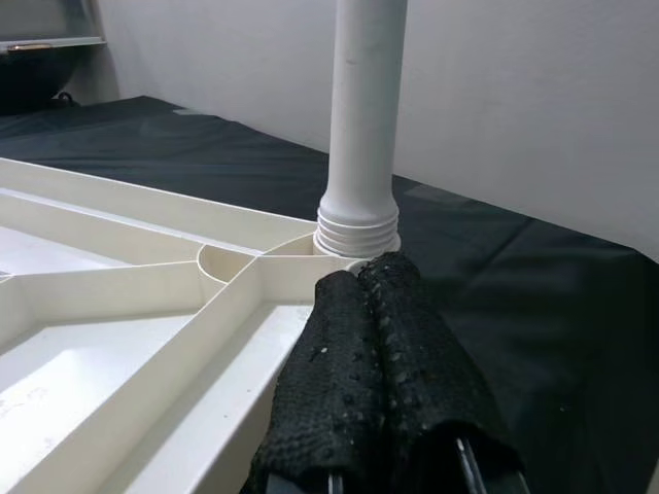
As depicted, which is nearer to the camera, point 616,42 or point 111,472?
point 111,472

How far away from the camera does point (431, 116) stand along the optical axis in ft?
1.697

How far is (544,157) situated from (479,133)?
77 mm

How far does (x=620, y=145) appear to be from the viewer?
396 mm

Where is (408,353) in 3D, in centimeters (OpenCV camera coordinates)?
(1.1, 1.6, 6.1)

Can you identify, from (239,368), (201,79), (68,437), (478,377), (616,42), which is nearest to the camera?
(478,377)

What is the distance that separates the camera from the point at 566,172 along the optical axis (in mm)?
435

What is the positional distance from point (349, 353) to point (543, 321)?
291 mm

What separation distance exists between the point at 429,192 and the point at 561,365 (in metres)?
0.295

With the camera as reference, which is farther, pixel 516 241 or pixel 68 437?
pixel 516 241

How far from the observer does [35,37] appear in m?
0.863

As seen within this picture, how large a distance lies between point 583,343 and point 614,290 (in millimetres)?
94

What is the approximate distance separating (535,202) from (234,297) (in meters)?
0.379

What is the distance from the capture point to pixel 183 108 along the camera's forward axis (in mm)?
873

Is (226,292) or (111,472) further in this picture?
(226,292)

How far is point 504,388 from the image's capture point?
0.823 ft

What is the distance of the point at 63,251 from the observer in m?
0.318

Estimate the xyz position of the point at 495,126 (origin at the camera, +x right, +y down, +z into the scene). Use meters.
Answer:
(0.182, -0.135, 0.468)

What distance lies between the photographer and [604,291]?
35.1 centimetres

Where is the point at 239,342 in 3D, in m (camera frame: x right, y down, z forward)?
(-0.049, 0.050, 0.219)

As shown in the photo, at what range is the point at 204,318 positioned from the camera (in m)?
0.199

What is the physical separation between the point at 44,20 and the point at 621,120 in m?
1.043

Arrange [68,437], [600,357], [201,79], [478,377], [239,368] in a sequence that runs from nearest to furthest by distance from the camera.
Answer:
[478,377] < [68,437] < [239,368] < [600,357] < [201,79]
